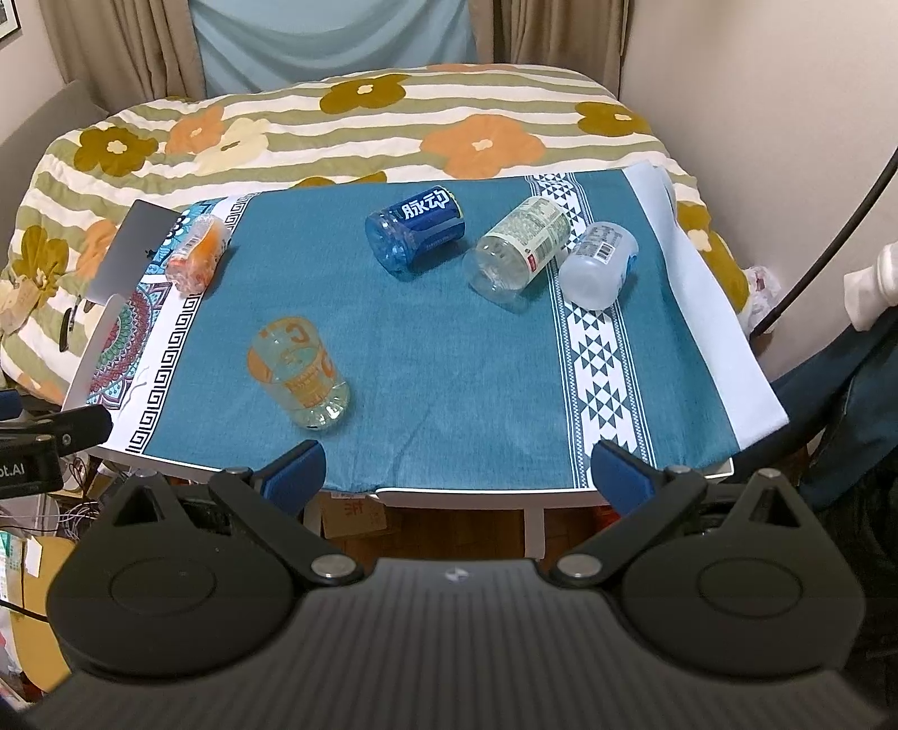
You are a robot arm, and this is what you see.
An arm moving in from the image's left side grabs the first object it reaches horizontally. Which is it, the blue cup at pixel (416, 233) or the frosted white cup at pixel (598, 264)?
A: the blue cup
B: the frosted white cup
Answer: A
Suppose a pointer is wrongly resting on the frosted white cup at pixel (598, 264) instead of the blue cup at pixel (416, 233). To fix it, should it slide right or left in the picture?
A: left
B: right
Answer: A
